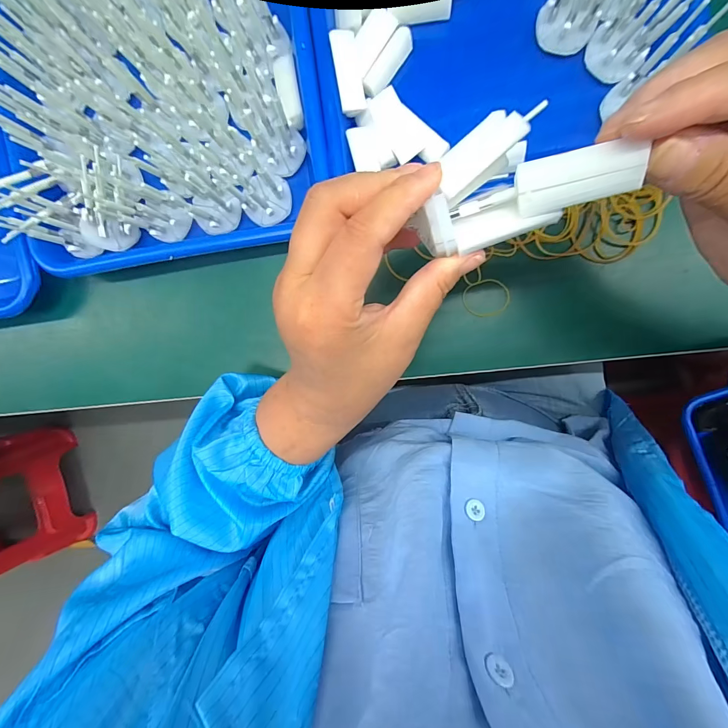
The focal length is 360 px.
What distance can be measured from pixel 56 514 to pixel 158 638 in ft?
4.285

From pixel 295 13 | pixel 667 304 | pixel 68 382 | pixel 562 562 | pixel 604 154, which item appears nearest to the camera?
pixel 604 154

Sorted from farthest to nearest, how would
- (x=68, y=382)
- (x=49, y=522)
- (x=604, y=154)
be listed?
(x=49, y=522), (x=68, y=382), (x=604, y=154)

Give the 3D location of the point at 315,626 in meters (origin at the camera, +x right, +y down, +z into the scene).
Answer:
(-0.022, 0.120, 0.163)

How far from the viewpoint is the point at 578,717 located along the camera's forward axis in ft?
0.488

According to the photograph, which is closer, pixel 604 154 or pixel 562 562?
pixel 604 154

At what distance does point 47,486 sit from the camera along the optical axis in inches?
43.69

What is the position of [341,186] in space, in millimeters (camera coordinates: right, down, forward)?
(-10, -74, 149)

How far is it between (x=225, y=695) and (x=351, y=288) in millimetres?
172

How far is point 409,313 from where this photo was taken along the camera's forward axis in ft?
0.565

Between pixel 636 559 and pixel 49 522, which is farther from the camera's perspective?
pixel 49 522

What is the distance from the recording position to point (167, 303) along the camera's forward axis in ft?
1.016

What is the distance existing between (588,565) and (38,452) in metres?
1.496

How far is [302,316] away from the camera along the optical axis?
0.495 ft

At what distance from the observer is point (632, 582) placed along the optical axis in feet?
0.551

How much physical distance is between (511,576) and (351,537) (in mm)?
90

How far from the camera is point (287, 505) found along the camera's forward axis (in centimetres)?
24.6

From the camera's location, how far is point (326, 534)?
0.203 m

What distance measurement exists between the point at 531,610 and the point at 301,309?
0.622ft

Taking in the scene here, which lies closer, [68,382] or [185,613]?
[185,613]

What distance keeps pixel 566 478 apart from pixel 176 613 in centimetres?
23.8

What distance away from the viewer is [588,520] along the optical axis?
0.656 feet

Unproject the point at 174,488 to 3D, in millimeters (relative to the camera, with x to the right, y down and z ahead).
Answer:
(-124, 82, 232)
